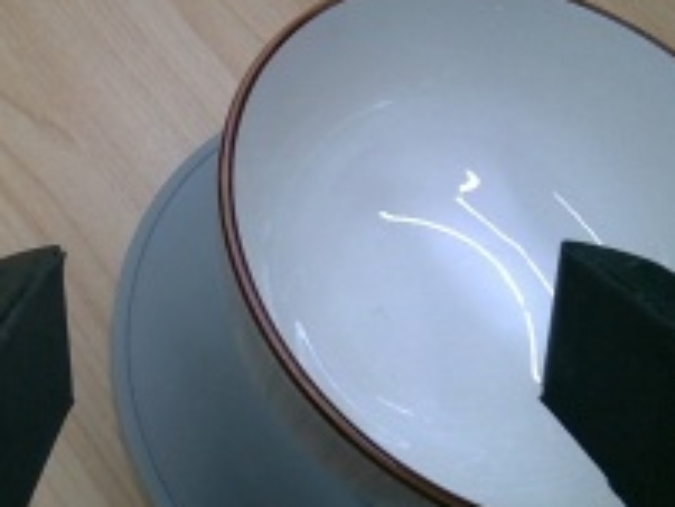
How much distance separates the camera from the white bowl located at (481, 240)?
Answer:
19.3 centimeters
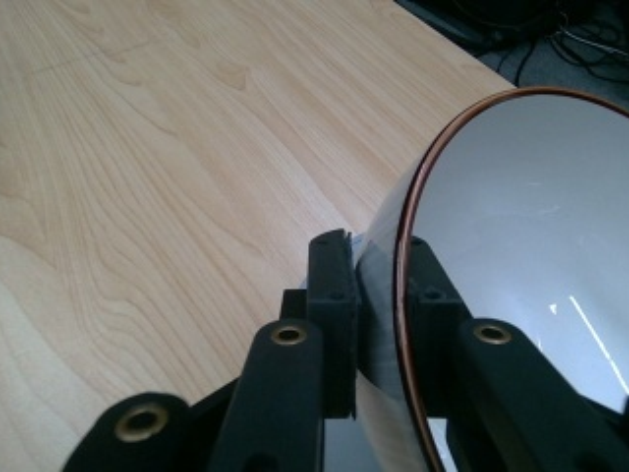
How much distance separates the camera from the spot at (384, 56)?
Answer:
35.6 centimeters
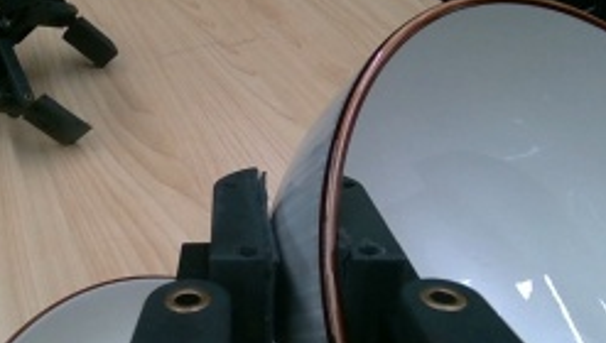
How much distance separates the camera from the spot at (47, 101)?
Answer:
32.9 centimeters
